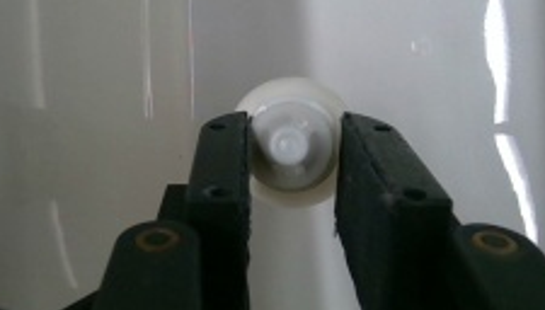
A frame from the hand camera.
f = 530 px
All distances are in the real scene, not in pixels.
Pixel (x=253, y=20) to pixel (x=398, y=194), how far? -> 11.1 centimetres
Estimate the true distance between pixel (x=485, y=102) and pixel (x=393, y=168). -> 10.1 centimetres
How far does pixel (x=398, y=194) lie from the point of view of this shot? -> 7.7 centimetres
Find the depth of pixel (x=253, y=20). -> 17.2 centimetres
Compare the depth of pixel (x=393, y=168) and pixel (x=485, y=102); which is closer to the camera? -> Pixel (x=393, y=168)
Give me the depth of pixel (x=105, y=153). -> 17.9 centimetres
Find the distance between pixel (x=105, y=153) and pixel (x=446, y=117). -> 11.4 centimetres
How far away from the viewer does pixel (x=446, y=117) sit? -> 17.2 centimetres
